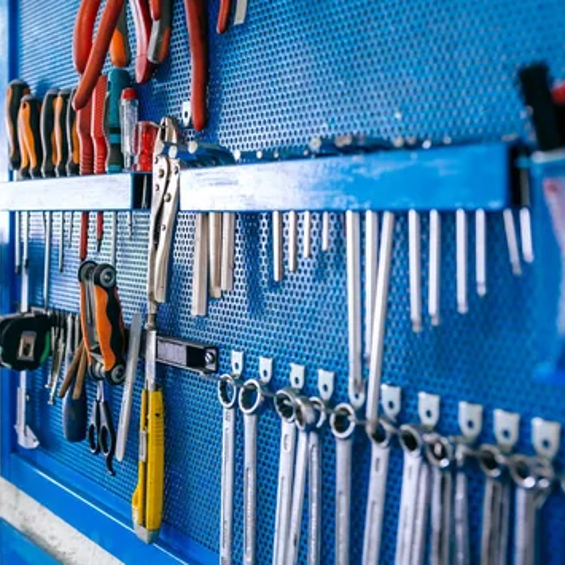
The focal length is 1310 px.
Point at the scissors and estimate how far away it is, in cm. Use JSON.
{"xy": [102, 430], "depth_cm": 126.1}
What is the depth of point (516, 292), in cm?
90.0
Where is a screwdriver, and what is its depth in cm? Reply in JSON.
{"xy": [48, 174], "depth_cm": 133.3}
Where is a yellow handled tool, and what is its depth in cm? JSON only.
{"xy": [150, 452], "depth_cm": 118.4}
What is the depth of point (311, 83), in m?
1.034
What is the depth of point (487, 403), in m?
0.921
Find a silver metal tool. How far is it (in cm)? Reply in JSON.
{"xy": [379, 317], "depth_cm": 96.2}
